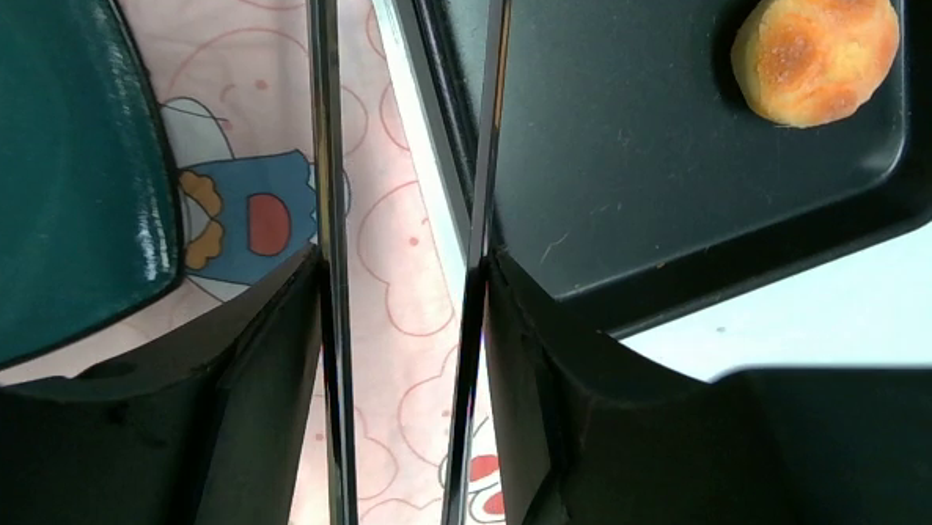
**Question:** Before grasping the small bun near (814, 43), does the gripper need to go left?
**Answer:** no

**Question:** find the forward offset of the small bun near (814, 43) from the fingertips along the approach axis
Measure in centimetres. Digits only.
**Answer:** 11.2

